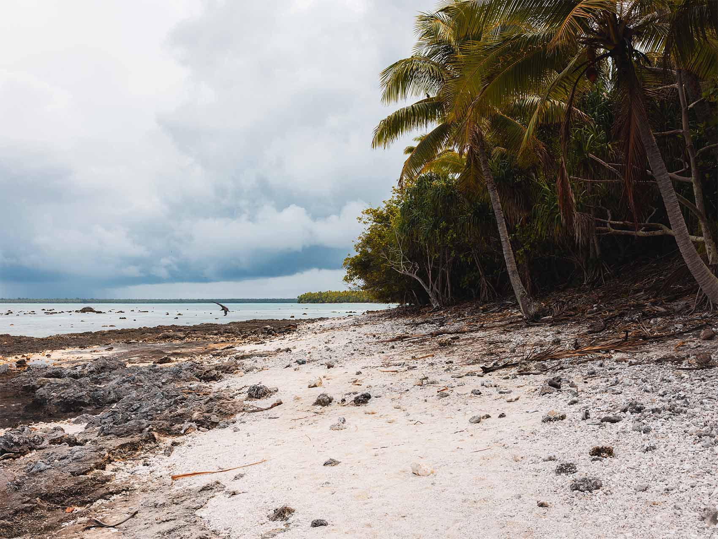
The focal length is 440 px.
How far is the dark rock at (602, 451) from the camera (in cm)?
360.4
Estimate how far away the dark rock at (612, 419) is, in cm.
417.4
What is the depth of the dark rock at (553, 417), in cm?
451.6
